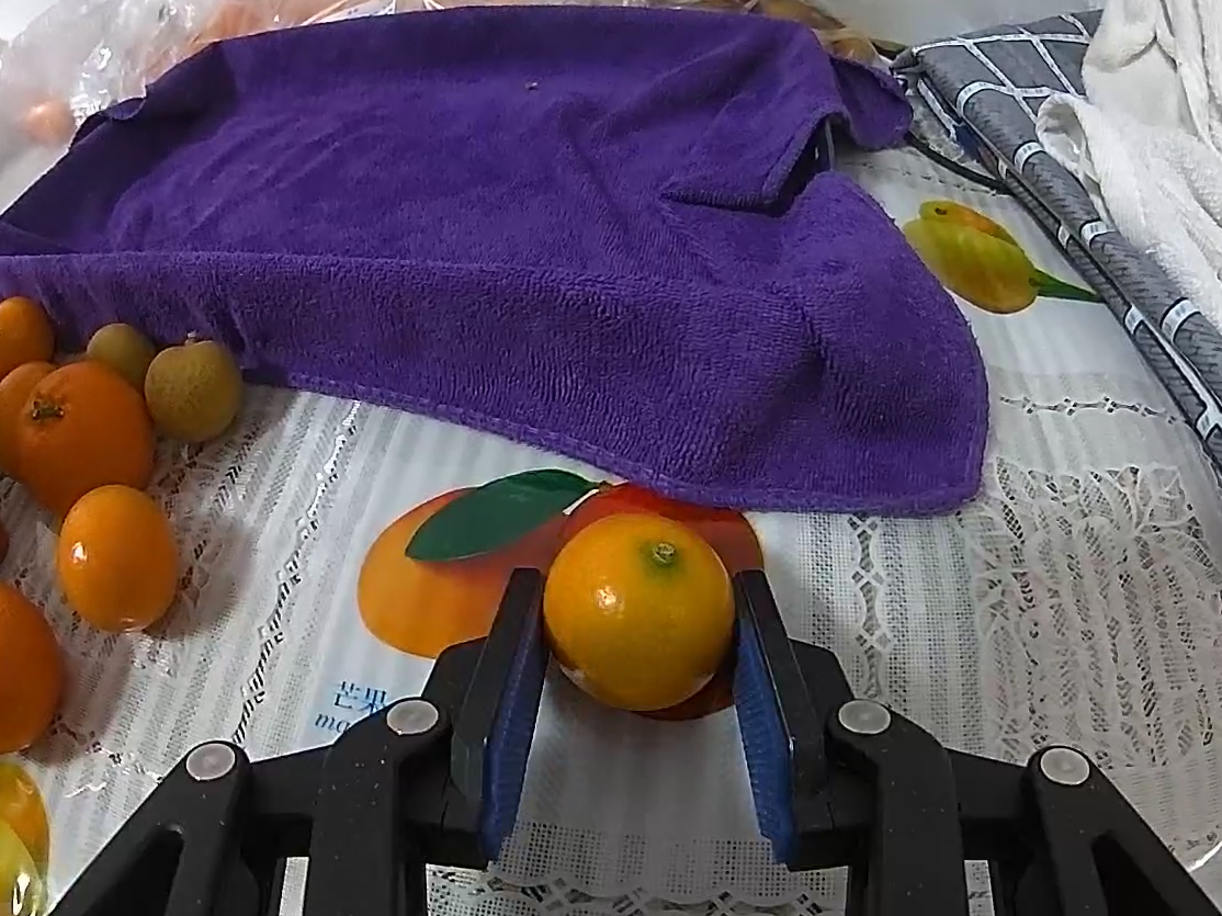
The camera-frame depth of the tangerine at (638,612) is 0.10 metres.
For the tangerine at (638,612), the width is 0.03 metres.
